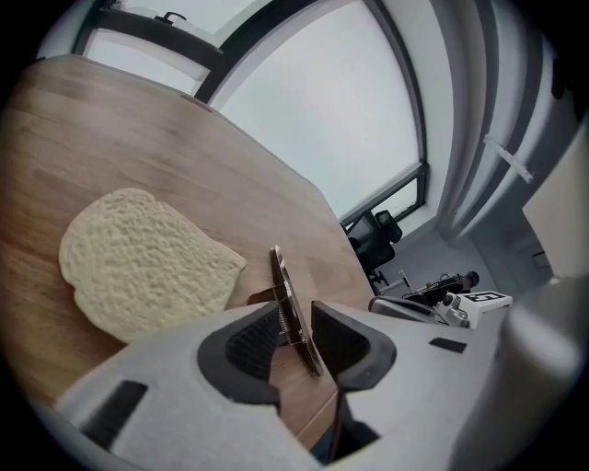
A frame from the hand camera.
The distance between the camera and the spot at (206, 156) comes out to 197 millimeters.
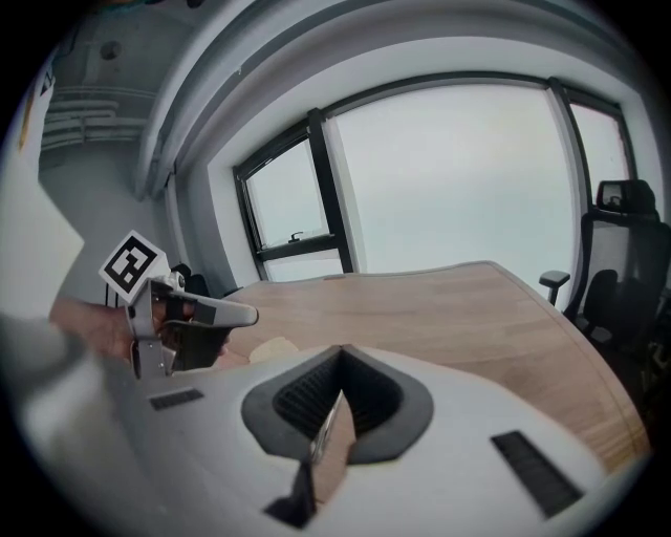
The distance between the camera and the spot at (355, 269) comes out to 1074 millimeters.
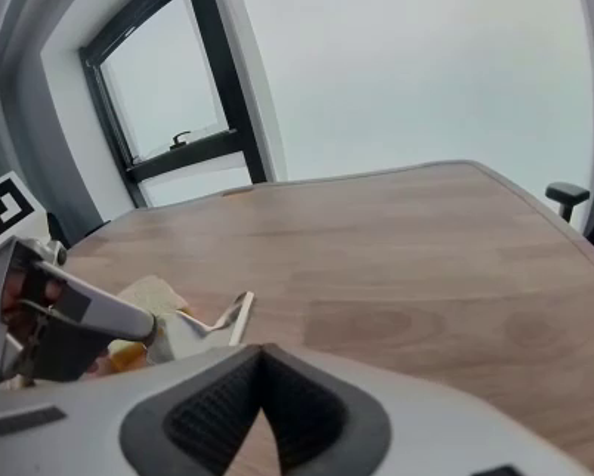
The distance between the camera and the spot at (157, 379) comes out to 62 millimeters.
